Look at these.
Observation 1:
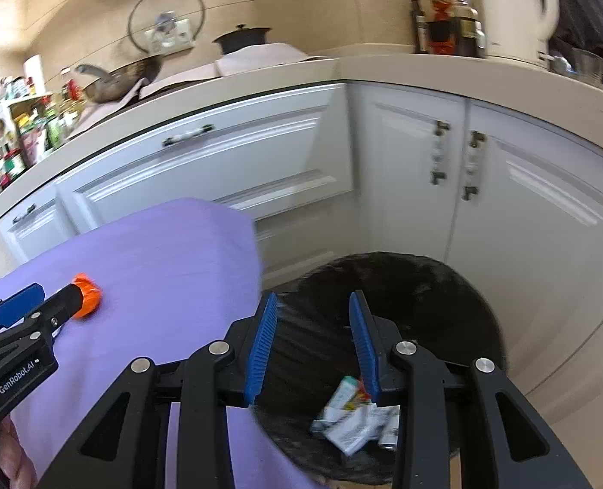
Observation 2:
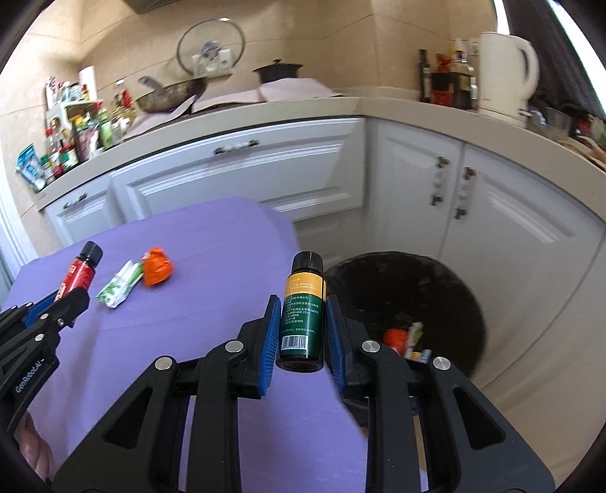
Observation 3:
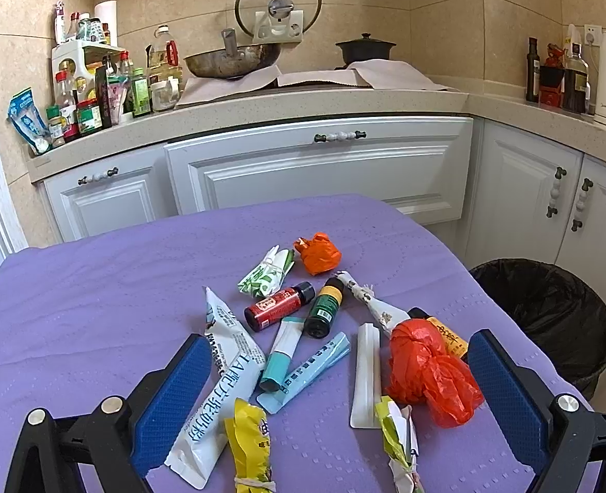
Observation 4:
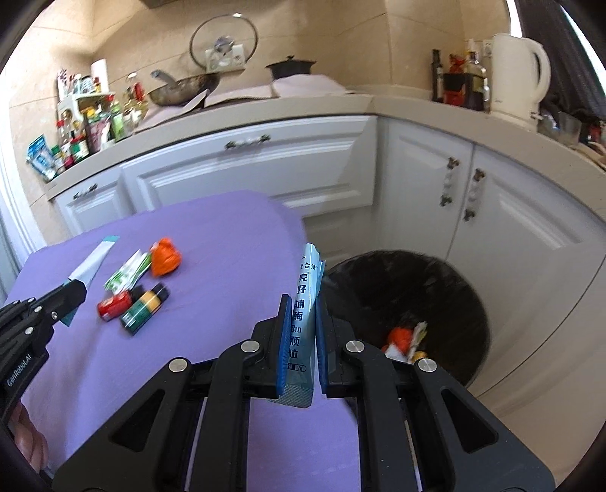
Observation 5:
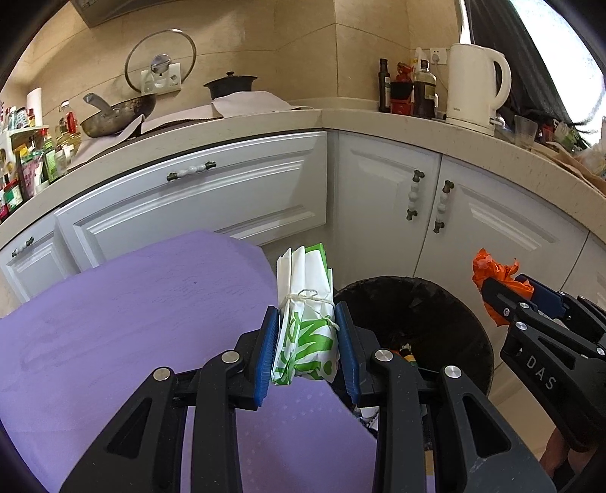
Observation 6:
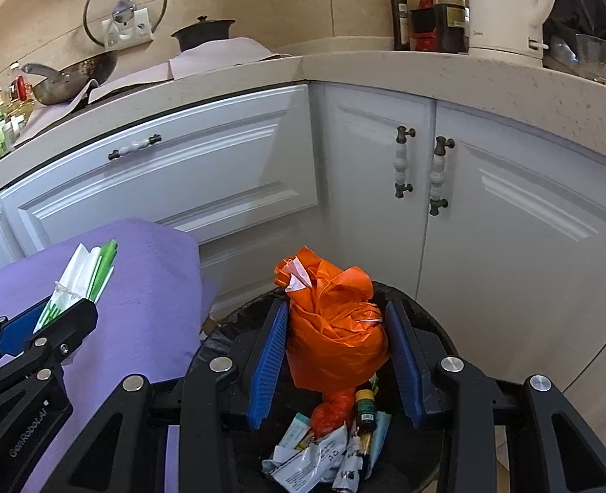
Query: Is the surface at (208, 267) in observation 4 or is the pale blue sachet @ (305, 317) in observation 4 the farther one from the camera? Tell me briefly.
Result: Farther: the surface at (208, 267) in observation 4
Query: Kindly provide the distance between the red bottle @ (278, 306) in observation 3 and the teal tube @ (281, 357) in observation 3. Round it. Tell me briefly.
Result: Roughly 6 cm.
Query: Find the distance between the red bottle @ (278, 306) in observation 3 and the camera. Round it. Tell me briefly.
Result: That's 29 cm.
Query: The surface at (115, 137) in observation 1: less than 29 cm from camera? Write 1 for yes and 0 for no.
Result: 0
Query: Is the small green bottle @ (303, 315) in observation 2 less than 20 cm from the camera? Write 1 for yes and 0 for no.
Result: 1
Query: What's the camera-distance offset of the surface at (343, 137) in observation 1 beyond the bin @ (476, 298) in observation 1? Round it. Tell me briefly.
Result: By about 40 cm.
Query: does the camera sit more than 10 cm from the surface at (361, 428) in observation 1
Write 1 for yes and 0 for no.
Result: 1
